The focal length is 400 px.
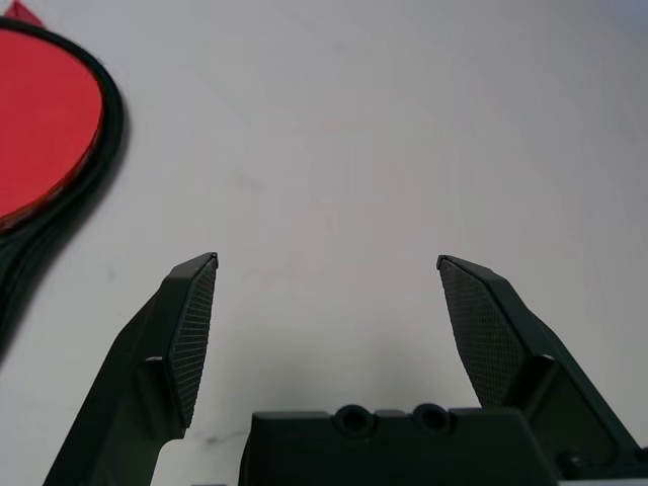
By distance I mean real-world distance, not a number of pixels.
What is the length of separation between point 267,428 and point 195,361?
43 millimetres

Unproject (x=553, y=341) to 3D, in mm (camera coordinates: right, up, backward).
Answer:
(51, -22, -86)

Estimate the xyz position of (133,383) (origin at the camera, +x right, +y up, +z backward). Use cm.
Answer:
(-3.5, -2.7, -7.5)

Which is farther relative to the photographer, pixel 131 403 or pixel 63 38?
pixel 63 38

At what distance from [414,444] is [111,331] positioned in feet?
0.64

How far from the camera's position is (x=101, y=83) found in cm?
26.3

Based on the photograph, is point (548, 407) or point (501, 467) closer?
point (501, 467)

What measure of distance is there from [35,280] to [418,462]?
0.22m

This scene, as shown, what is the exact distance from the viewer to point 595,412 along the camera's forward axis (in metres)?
0.07

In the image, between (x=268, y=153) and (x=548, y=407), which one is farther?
(x=268, y=153)

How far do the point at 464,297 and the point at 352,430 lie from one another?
0.07m

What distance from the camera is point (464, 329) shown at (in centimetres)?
11.8

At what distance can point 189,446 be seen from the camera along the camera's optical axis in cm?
18.9

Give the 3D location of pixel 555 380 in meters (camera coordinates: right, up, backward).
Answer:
(0.050, -0.029, -0.083)

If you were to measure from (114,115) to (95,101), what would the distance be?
1.5 cm

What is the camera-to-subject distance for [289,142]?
282 millimetres

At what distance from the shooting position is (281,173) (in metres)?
0.27

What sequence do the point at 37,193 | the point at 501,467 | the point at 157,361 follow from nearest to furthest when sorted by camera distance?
1. the point at 501,467
2. the point at 157,361
3. the point at 37,193

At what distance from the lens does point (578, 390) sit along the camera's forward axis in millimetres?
77

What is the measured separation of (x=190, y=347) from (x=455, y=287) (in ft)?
0.26

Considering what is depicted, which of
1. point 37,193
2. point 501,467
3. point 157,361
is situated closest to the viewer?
point 501,467

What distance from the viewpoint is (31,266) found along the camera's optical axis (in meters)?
0.21

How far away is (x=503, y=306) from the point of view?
9.7cm
